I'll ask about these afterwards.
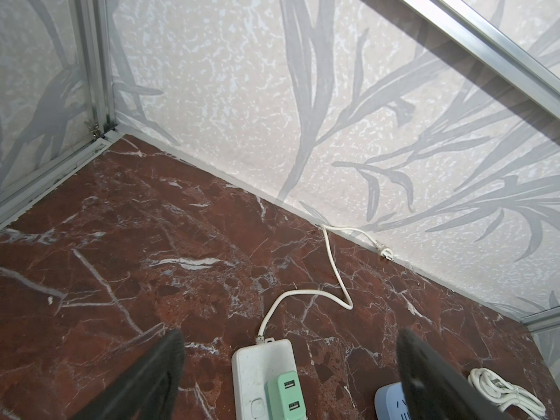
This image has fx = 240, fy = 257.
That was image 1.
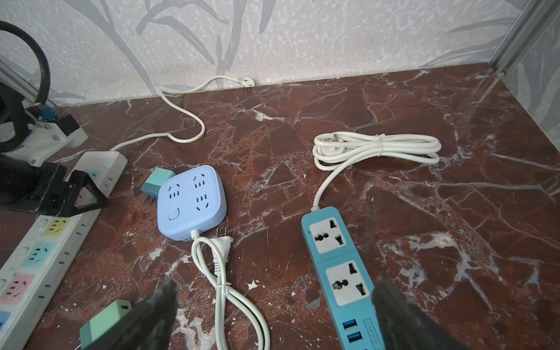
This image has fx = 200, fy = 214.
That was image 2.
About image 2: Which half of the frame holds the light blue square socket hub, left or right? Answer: Left
